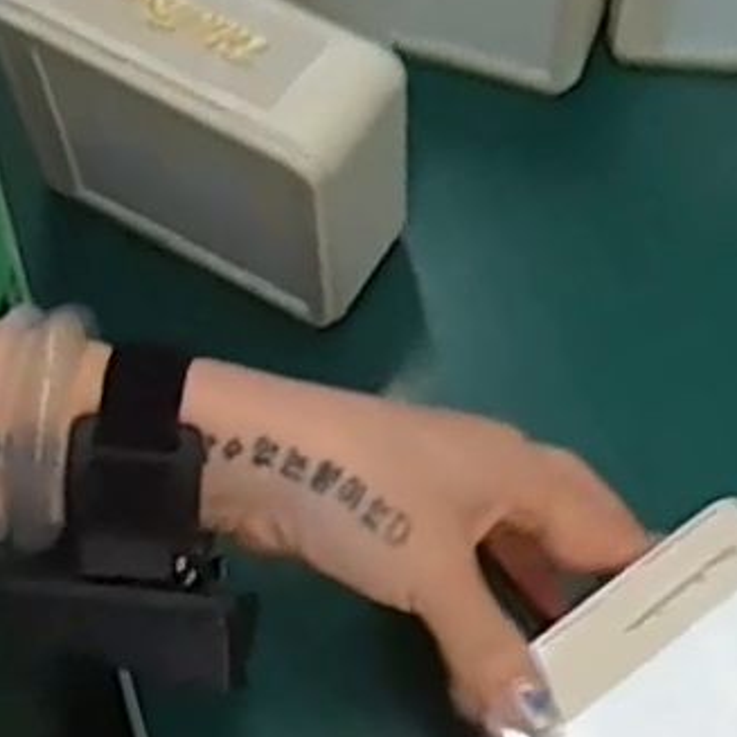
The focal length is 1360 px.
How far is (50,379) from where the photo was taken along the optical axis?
35.5 cm

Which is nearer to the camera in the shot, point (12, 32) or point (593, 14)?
point (12, 32)

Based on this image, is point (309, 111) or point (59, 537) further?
point (309, 111)

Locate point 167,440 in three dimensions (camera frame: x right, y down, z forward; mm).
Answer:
(-52, 19, 350)

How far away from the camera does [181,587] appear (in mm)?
378

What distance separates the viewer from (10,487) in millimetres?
362

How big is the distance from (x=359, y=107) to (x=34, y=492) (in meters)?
0.161

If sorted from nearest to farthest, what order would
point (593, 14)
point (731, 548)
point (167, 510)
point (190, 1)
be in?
1. point (167, 510)
2. point (731, 548)
3. point (190, 1)
4. point (593, 14)

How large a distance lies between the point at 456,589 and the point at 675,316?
20.5cm

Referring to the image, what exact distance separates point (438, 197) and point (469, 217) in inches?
0.59

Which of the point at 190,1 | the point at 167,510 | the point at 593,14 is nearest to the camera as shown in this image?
the point at 167,510

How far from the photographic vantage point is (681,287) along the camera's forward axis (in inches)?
21.17

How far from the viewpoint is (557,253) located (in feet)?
1.760

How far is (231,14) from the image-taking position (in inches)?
17.63

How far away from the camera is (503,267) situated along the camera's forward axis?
53.4 centimetres

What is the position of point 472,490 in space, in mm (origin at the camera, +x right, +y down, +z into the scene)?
(29, 34, 382)

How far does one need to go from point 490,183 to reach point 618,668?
0.696 ft

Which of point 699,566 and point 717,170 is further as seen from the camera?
point 717,170

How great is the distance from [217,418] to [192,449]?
11 millimetres

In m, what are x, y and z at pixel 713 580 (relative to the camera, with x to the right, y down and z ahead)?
(0.102, 0.062, 0.402)

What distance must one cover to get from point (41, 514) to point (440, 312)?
0.206 metres

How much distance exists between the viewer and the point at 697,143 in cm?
54.4

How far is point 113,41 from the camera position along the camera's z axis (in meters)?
0.443
